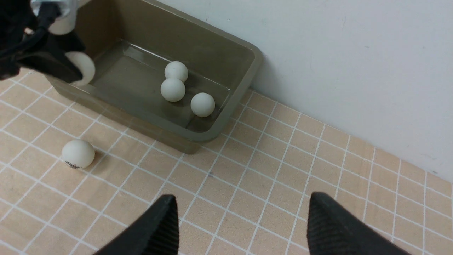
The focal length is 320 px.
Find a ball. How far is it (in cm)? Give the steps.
Pixel: (78, 152)
Edges: (67, 143), (89, 164)
Size in pixels = sqrt((89 - 67)^2 + (164 - 143)^2) = 30 px
Physical size ≈ 4.0 cm
Distance from the camera = focal length * physical size / size in pixels = 320 * 4.0 / 30 = 42.7 cm
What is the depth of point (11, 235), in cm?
37.9
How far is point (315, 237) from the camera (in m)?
0.11
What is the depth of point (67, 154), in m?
0.42
